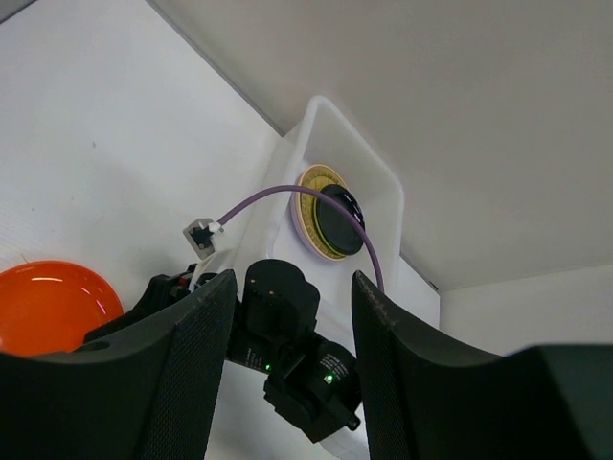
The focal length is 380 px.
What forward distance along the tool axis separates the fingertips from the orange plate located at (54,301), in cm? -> About 12 centimetres, forward only.
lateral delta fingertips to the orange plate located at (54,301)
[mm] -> 271 millimetres to the left.
